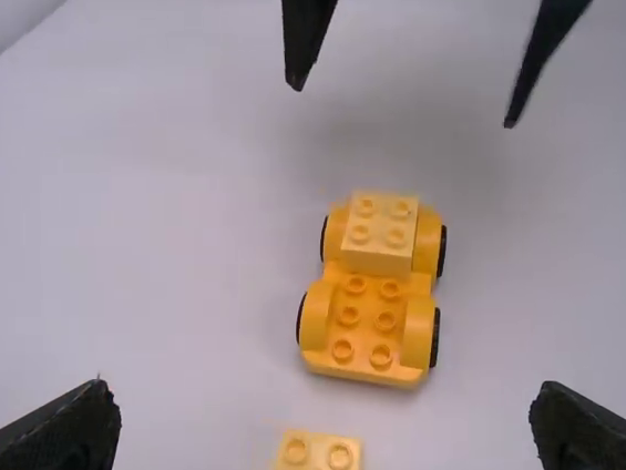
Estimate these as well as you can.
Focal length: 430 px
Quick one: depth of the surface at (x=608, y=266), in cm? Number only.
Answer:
21.4
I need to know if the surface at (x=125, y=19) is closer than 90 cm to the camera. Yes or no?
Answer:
yes
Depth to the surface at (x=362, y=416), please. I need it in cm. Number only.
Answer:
18.2
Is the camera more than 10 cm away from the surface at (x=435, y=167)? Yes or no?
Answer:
yes
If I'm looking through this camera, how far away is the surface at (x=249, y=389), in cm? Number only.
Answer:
19.5
